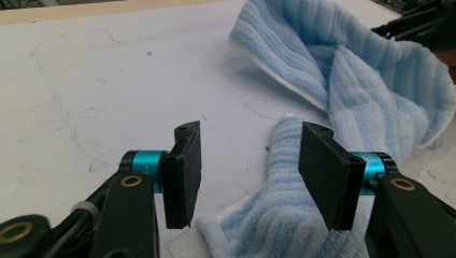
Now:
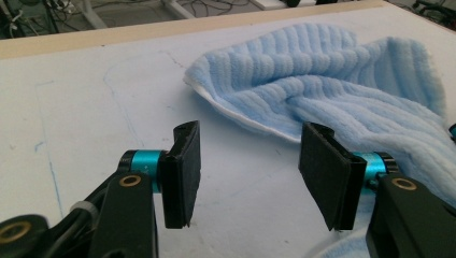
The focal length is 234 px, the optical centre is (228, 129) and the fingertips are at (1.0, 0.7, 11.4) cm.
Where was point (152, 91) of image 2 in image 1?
[84, 65]
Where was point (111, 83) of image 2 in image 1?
[39, 57]
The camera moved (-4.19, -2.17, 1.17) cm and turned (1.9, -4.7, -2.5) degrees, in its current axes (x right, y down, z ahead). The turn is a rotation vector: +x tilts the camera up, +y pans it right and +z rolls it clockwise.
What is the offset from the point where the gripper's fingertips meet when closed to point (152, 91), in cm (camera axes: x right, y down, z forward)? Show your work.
Same point in image 1: (84, 65)
Lens distortion: small
Without the rotation = (84, 65) rotated by (-1.9, 4.7, 2.5) degrees = (113, 70)
Parallax in x = 113 − 152 = -39 px
Pixels from centre = 113 − 228 = -115 px
Depth = (focal length × move right − pixels from centre × move ahead) ÷ parallax = (234 × (-4.19) − (-115) × 1.17) ÷ (-39) = (-980.46 − (-134.55)) ÷ (-39) = -845.91 ÷ (-39) = 21.7 cm
Right of the camera = (x − centre x) × depth ÷ focal length = (152 − 228) × 21.7 ÷ 234 = -7.0 cm
Down from the camera = (y − centre y) × depth ÷ focal length = (91 − 129) × 21.7 ÷ 234 = -3.5 cm
Offset = (right, down, depth) − fingertips = (-7.0, -3.5, 21.7) − (1.0, 0.7, 11.4) = (-8.0, -4.2, 10.3) cm
Between the fingers? no
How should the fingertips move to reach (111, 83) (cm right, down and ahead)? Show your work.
Same point in image 1: (39, 57)
Lens distortion: small
Without the rotation = (39, 57) rotated by (-1.9, 4.7, 2.5) degrees = (73, 62)
Parallax in x = 73 − 111 = -38 px
Pixels from centre = 73 − 228 = -155 px
Depth = (focal length × move right − pixels from centre × move ahead) ÷ parallax = (234 × (-4.19) − (-155) × 1.17) ÷ (-38) = (-980.46 − (-181.35)) ÷ (-38) = -799.11 ÷ (-38) = 21.0 cm
Right of the camera = (x − centre x) × depth ÷ focal length = (111 − 228) × 21.0 ÷ 234 = -10.5 cm
Down from the camera = (y − centre y) × depth ÷ focal length = (83 − 129) × 21.0 ÷ 234 = -4.1 cm
Offset = (right, down, depth) − fingertips = (-10.5, -4.1, 21.0) − (1.0, 0.7, 11.4) = (-11.5, -4.8, 9.6) cm
Between the fingers? no
